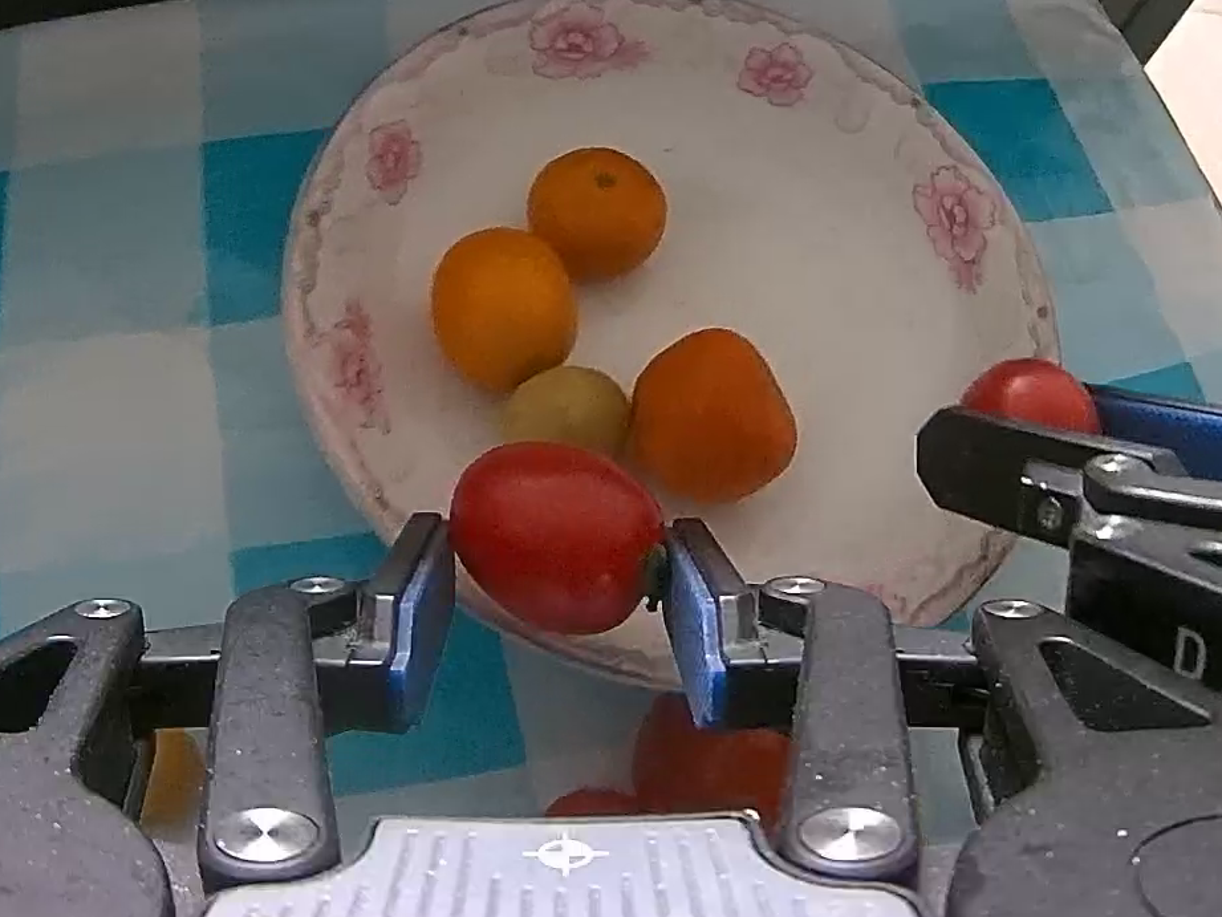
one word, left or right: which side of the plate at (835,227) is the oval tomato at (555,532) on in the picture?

Left.

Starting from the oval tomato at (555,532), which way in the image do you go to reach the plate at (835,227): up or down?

Up.

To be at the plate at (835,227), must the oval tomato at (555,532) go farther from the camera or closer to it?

Farther.

